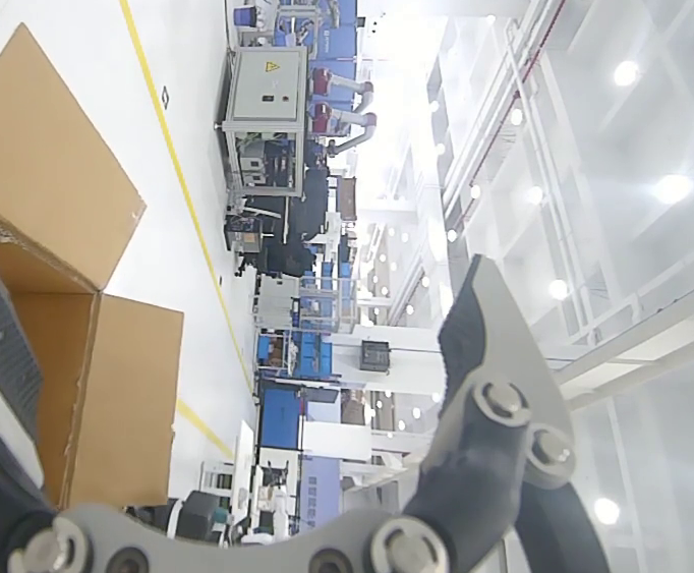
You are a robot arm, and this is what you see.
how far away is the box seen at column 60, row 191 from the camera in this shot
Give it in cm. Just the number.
37.9

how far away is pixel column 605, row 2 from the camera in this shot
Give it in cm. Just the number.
553.2

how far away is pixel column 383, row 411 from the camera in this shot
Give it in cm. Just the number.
811.1

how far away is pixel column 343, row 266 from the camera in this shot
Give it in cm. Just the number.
758.7

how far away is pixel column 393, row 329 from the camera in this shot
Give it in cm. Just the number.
800.1

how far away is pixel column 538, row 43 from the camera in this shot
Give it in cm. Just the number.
653.6

